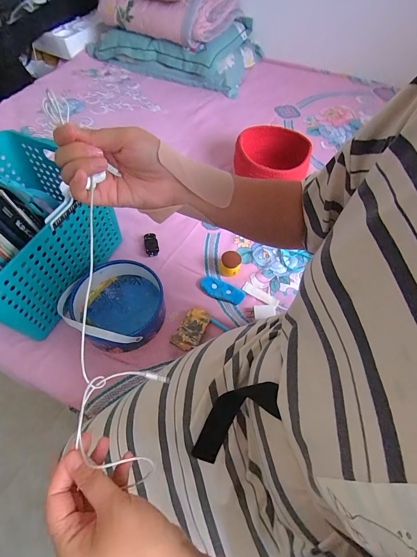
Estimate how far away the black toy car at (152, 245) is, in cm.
70.8
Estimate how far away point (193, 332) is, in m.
0.583
